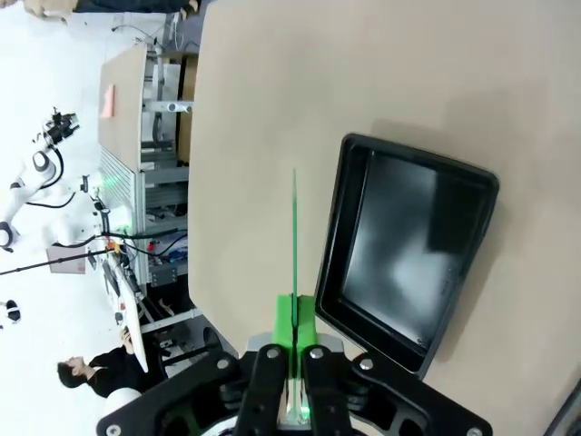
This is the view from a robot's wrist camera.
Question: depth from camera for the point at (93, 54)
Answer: About 212.7 cm

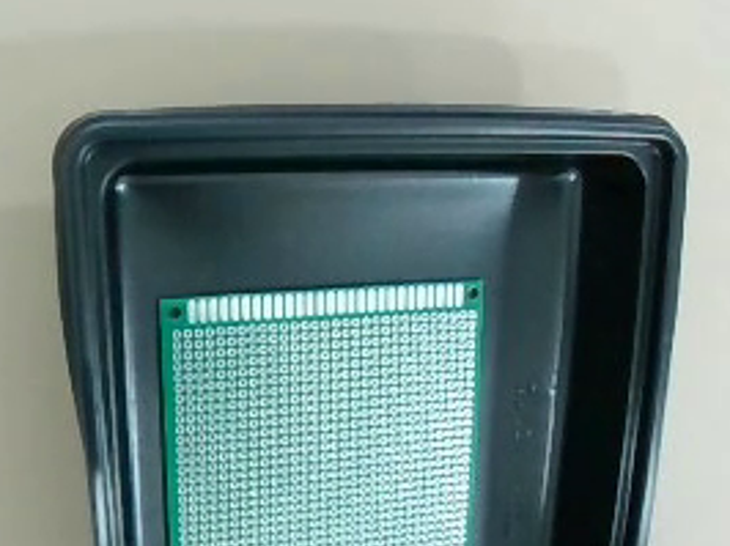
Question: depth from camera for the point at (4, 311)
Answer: About 20.7 cm

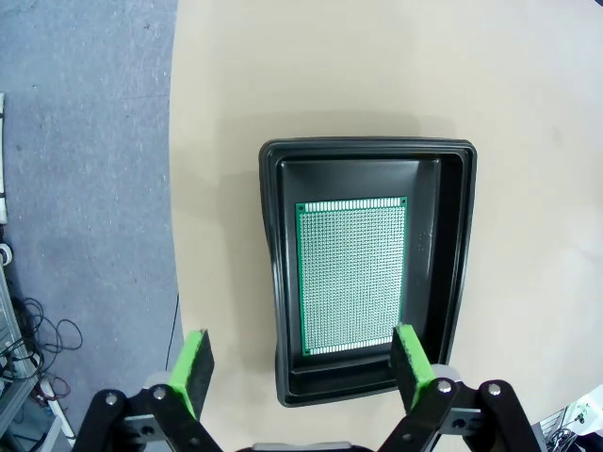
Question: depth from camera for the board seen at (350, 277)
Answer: About 24.1 cm

